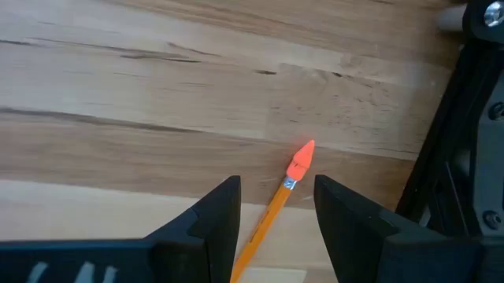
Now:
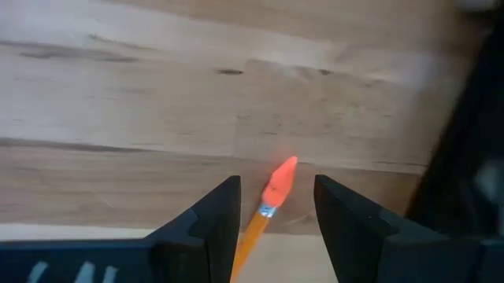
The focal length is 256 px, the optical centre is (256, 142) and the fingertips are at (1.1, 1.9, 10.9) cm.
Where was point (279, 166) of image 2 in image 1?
[301, 147]
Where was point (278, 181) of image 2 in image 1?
[300, 159]
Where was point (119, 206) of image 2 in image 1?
[172, 176]
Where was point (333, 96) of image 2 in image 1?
[343, 93]
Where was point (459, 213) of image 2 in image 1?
[444, 189]
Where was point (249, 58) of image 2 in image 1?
[281, 62]
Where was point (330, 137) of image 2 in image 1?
[341, 126]
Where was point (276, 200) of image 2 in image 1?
[298, 174]
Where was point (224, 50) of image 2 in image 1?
[263, 56]
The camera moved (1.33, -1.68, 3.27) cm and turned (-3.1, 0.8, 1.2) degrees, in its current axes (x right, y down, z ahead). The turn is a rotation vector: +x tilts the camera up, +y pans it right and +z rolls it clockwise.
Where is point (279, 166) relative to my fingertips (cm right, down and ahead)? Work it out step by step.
Match in image 1: (301, 147)
Lens distortion: small
With the camera's turn undone = (301, 147) rotated by (3.1, -0.8, -1.2) degrees = (297, 132)
Shift in y = 132 - 166 = -34 px
Pixels from centre = 132 - 142 = -10 px
Depth = (focal length * move down - pixels from centre * move ahead) / shift = (256 * (-1.68) - (-10) * 3.27) / (-34) = (-430.08 - (-32.7)) / (-34) = -397.38 / (-34) = 11.7 cm
Right of the camera = (x - centre x) * depth / focal length = (279 - 256) * 11.7 / 256 = 1.1 cm
Down from the camera = (y - centre y) * depth / focal length = (166 - 142) * 11.7 / 256 = 1.1 cm
From the fingertips = (right, down, depth) - fingertips = (1.1, 1.1, 11.7) - (1.1, 1.9, 10.9) = (0.0, -0.8, 0.8) cm
Is that point where the fingertips would close? maybe
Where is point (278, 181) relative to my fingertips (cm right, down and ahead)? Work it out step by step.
Match in image 1: (300, 159)
Lens distortion: small
With the camera's turn undone = (300, 159) rotated by (3.1, -0.8, -1.2) degrees = (296, 144)
Shift in y = 144 - 181 = -37 px
Pixels from centre = 144 - 142 = 2 px
Depth = (focal length * move down - pixels from centre * move ahead) / shift = (256 * (-1.68) - 2 * 3.27) / (-37) = (-430.08 - 6.54) / (-37) = -436.62 / (-37) = 11.8 cm
Right of the camera = (x - centre x) * depth / focal length = (278 - 256) * 11.8 / 256 = 1.0 cm
Down from the camera = (y - centre y) * depth / focal length = (181 - 142) * 11.8 / 256 = 1.8 cm
From the fingertips = (right, down, depth) - fingertips = (1.0, 1.8, 11.8) - (1.1, 1.9, 10.9) = (-0.1, -0.1, 0.9) cm
Is that point where the fingertips would close? maybe
